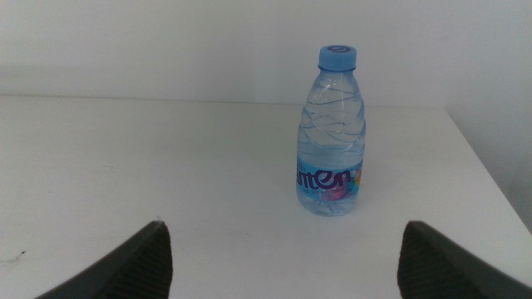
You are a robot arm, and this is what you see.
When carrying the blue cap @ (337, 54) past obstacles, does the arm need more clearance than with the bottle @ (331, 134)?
no
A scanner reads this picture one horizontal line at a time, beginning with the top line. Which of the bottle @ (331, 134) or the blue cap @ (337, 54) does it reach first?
the blue cap
